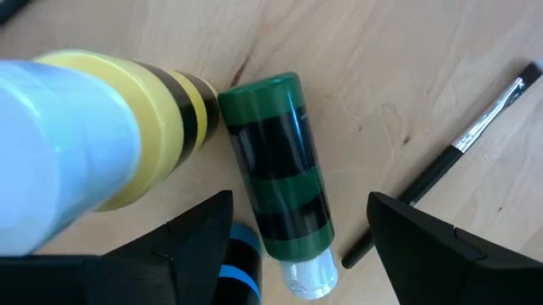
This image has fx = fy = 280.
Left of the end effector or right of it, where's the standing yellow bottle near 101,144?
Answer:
left
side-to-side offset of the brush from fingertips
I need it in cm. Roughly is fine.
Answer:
right 7
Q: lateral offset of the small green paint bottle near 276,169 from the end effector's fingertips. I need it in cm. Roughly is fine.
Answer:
left 1
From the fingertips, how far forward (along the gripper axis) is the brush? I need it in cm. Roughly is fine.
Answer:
3
